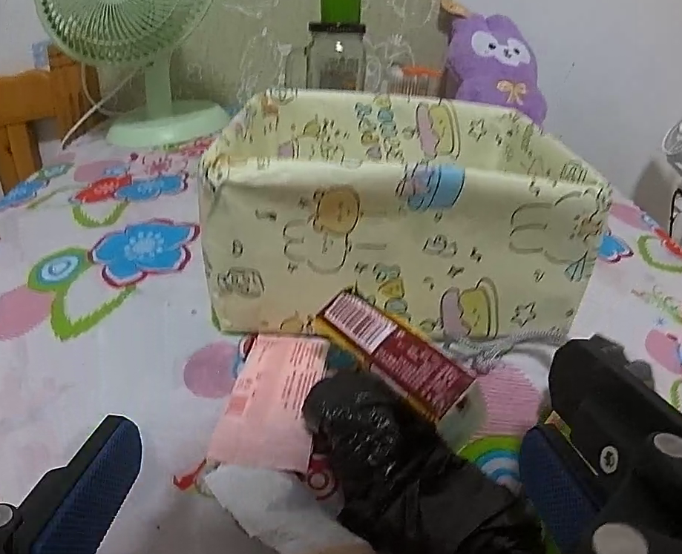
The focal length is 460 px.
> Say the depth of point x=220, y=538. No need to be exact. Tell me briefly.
Seen from the camera, point x=220, y=538 lies at a depth of 15 cm.
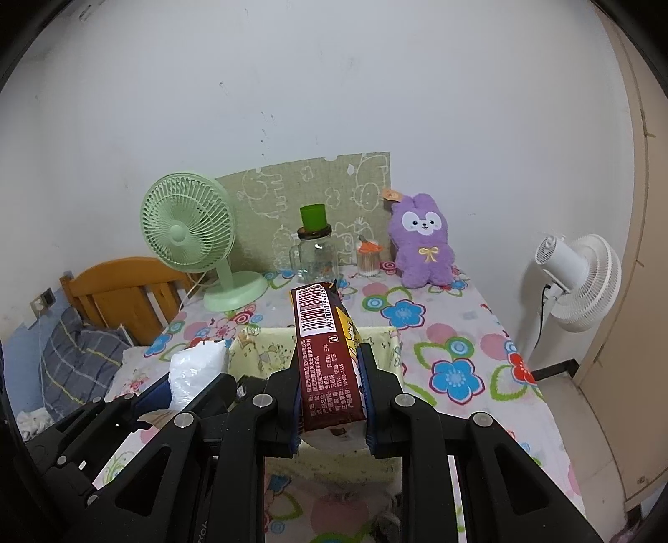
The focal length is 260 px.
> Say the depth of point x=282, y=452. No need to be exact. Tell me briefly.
Seen from the camera, point x=282, y=452 lies at a depth of 6 cm.
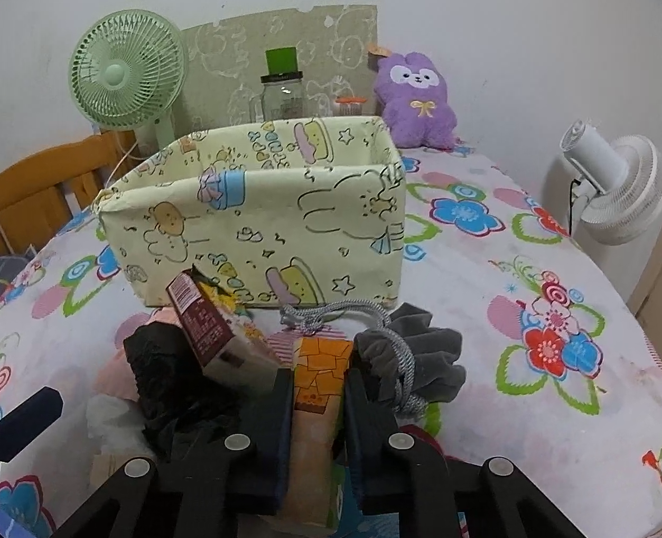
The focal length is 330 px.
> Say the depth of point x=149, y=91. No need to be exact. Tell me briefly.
Seen from the camera, point x=149, y=91 lies at a depth of 39 cm.
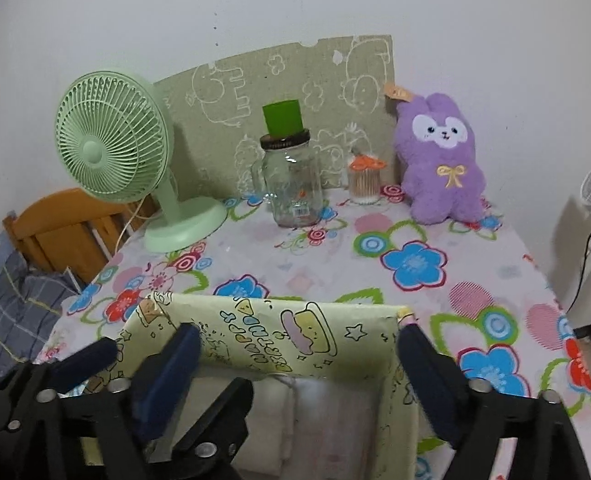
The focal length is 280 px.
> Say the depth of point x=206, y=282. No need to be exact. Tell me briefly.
Seen from the camera, point x=206, y=282 lies at a depth of 36 cm.
